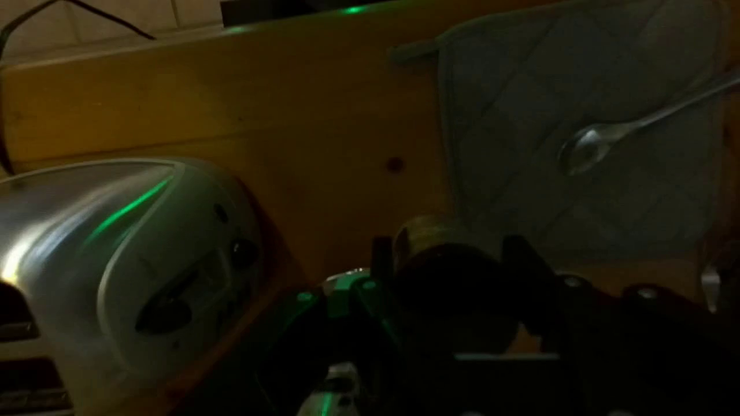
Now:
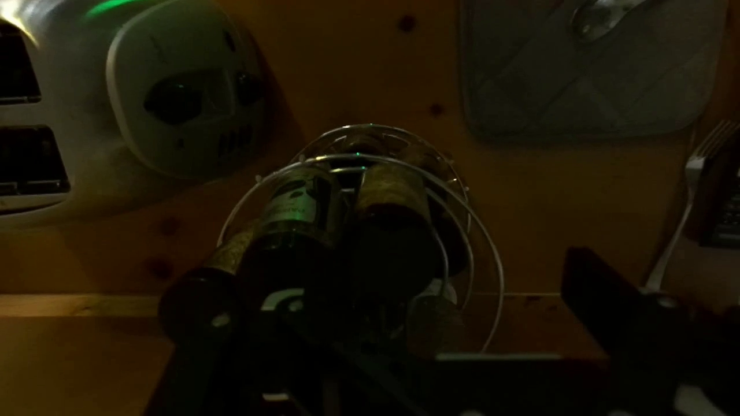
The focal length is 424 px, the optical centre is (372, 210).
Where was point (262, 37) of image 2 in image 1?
[257, 186]
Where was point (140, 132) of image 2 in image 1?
[133, 353]
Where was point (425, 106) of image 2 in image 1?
hidden
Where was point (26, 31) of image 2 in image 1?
[21, 287]
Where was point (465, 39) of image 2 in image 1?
[453, 175]
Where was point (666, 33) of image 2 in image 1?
[661, 157]
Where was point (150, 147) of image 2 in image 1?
[144, 363]
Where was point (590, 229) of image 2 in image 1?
hidden
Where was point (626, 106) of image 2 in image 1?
[628, 227]
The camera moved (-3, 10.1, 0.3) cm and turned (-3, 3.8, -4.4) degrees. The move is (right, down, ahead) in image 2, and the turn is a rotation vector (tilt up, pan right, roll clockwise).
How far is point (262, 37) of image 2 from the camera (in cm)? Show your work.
Match in image 1: (257, 186)
Lens distortion: small
Corrected for the turn = (257, 186) rotated by (3, -3.8, 4.4) degrees = (229, 153)
Parallax in y = 153 - 37 = 116 px
Pixels from centre = 153 - 210 = -57 px
Depth = (focal length * move down - pixels from centre * move ahead) / parallax = (424 * 10.1 - (-57) * 0.3) / 116 = (4282.4 - (-17.1)) / 116 = 4299.5 / 116 = 37.1 cm
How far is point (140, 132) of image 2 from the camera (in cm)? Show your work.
Match in image 1: (133, 353)
Lens distortion: small
Corrected for the turn = (133, 353) rotated by (3, -3.8, 4.4) degrees = (89, 314)
Parallax in y = 314 - 132 = 182 px
Pixels from centre = 314 - 210 = 104 px
Depth = (focal length * move down - pixels from centre * move ahead) / parallax = (424 * 10.1 - 104 * 0.3) / 182 = (4282.4 - 31.2) / 182 = 4251.2 / 182 = 23.4 cm
